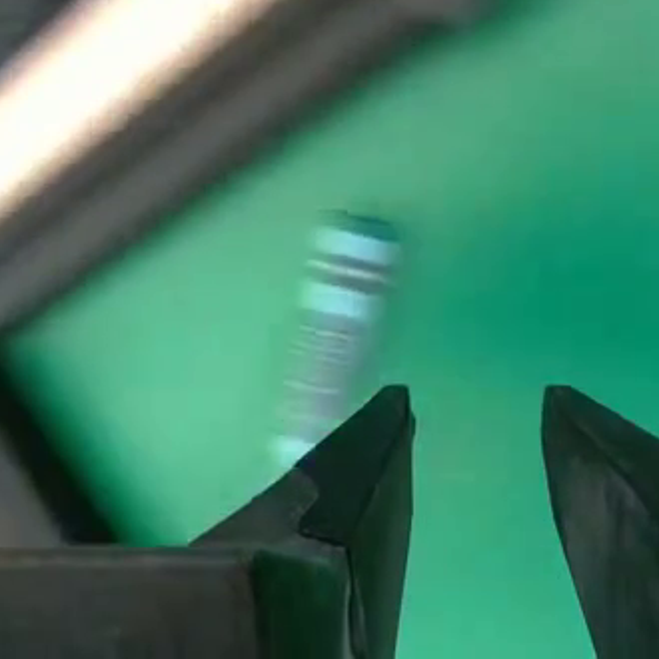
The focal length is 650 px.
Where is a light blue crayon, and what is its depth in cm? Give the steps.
Pixel: (340, 320)
Endpoints: (295, 335), (373, 353)
Apparent size = sqrt((373 - 295)^2 + (353 - 335)^2) = 80 px
Actual size ≈ 1.9 cm
Depth = focal length * actual size / apparent size = 650 * 1.9 / 80 = 15.4 cm
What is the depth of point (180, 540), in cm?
16.7
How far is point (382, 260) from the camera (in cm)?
14.0
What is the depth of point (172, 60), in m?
0.13
